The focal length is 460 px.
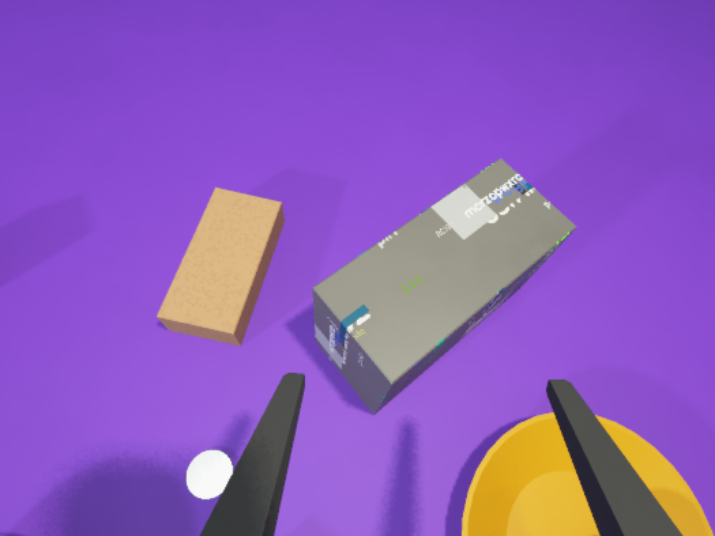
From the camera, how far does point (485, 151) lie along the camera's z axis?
386 millimetres

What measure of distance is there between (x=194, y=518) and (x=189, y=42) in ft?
1.240

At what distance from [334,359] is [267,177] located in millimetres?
155

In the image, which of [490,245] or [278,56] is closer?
[490,245]

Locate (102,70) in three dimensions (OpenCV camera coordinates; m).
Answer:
(-0.213, -0.166, 0.398)

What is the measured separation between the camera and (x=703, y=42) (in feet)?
1.548

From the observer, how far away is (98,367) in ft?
0.956

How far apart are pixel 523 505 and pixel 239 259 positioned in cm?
22.5

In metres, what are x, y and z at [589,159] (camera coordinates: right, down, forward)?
(0.201, -0.094, 0.389)

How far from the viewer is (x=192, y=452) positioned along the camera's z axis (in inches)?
10.77

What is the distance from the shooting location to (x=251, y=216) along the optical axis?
313mm

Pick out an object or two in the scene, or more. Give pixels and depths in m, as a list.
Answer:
- box (433, 280): 0.230 m
- plate (550, 512): 0.265 m
- coin (209, 474): 0.267 m

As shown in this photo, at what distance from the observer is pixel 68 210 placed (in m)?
0.338

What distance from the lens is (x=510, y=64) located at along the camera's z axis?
436 millimetres

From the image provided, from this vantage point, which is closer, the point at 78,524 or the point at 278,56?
the point at 78,524

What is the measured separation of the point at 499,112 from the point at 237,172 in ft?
0.765

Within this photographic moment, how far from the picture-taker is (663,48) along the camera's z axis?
46.3 centimetres

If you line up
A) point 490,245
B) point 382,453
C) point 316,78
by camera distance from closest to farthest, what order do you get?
1. point 490,245
2. point 382,453
3. point 316,78
